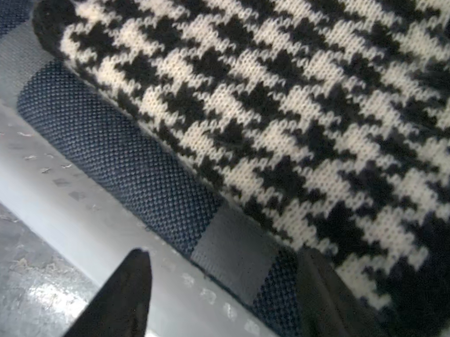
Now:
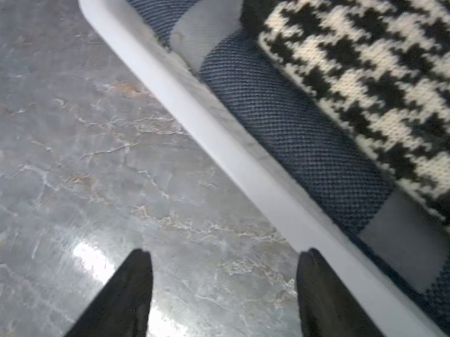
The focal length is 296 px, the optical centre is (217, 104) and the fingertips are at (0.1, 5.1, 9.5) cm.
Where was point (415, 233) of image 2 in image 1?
[243, 244]
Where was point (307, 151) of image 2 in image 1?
[133, 179]
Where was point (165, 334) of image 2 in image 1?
out of view
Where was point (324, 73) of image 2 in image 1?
[129, 95]
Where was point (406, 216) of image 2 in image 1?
[234, 229]
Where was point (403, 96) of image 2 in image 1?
[202, 107]
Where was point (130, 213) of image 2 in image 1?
[9, 270]
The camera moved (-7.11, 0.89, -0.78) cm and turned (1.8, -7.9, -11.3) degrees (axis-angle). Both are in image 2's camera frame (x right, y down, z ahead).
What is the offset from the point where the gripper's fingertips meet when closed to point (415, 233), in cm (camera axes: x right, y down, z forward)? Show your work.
Match in image 1: (243, 244)
Lens distortion: small
Corrected for the turn = (243, 244) rotated by (-1.8, 7.9, 11.3) degrees = (255, 264)
Shift in x = 255 - 415 = -160 px
Pixels from centre = 255 - 217 = 38 px
Depth = (focal length · move right - pixels from centre · move ahead) / shift = (296 · (-7.11) - 38 · (-0.78)) / (-160) = (-2104.56 - (-29.64)) / (-160) = -2074.92 / (-160) = 13.0 cm
Right of the camera ≈ 8.8 cm
Down from the camera ≈ 5.3 cm
From the fingertips = (right, down, depth) - fingertips = (8.8, 5.3, 13.0) - (0.1, 5.1, 9.5) = (8.7, 0.2, 3.5) cm
Would closing now pinch that exact spot? no
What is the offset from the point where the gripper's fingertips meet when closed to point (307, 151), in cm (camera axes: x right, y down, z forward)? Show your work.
Match in image 1: (133, 179)
Lens distortion: small
Corrected for the turn = (133, 179) rotated by (-1.8, 7.9, 11.3) degrees = (162, 173)
Shift in x = 162 - 307 = -145 px
Pixels from centre = 162 - 217 = -55 px
Depth = (focal length · move right - pixels from centre · move ahead) / shift = (296 · (-7.11) - (-55) · (-0.78)) / (-145) = (-2104.56 - 42.9) / (-145) = -2147.46 / (-145) = 14.8 cm
Right of the camera = (x - centre x) · depth / focal length = (307 - 217) · 14.8 / 296 = 4.5 cm
Down from the camera = (y - centre y) · depth / focal length = (151 - 104) · 14.8 / 296 = 2.4 cm
From the fingertips = (right, down, depth) - fingertips = (4.5, 2.4, 14.8) - (0.1, 5.1, 9.5) = (4.4, -2.7, 5.3) cm
Would closing now pinch that exact spot? no
